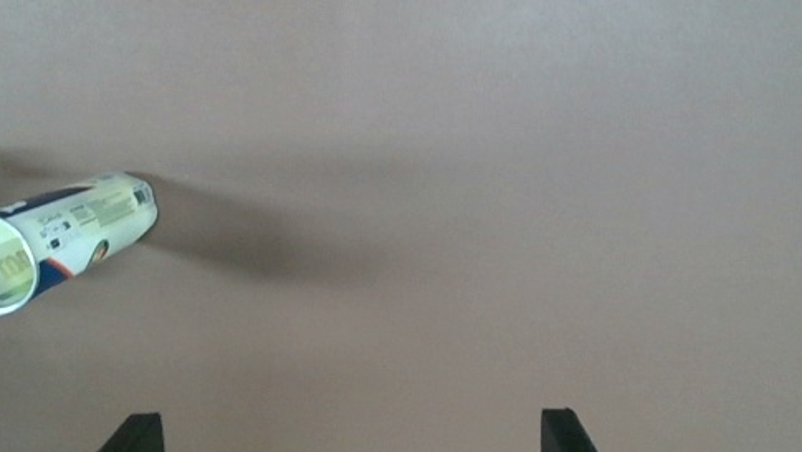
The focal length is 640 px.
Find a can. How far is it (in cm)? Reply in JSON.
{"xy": [0, 259], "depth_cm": 50.5}
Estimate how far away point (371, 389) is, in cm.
66.8
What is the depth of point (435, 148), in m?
0.614
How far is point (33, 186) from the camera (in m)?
0.659
